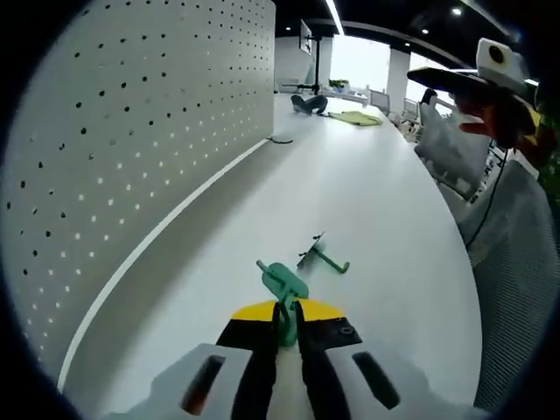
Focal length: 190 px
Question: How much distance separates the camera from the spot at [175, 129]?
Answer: Somewhere near 0.177 meters.

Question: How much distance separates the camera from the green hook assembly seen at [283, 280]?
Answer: Somewhere near 0.148 meters.

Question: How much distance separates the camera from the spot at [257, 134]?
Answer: Somewhere near 0.375 meters.

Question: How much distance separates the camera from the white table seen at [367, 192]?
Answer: Somewhere near 0.269 meters.

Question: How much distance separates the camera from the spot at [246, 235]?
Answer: Somewhere near 0.199 meters.

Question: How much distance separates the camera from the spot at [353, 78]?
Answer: Somewhere near 3.834 meters.

